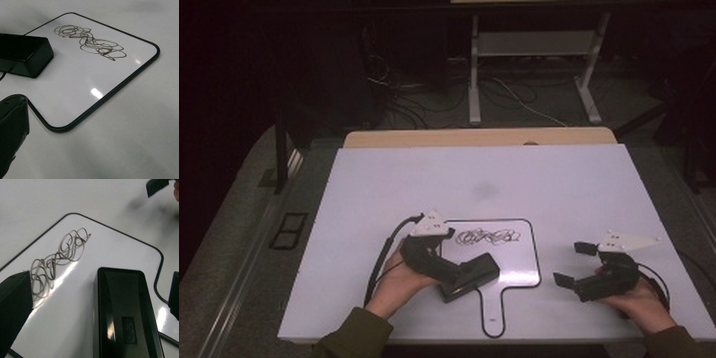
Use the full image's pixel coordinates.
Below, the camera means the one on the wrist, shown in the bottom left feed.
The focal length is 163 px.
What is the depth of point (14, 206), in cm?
26.2
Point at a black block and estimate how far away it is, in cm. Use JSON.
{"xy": [126, 313], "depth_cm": 13.5}
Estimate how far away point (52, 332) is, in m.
0.15
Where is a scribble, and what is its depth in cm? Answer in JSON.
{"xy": [57, 259], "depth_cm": 20.0}
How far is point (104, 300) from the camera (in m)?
0.14
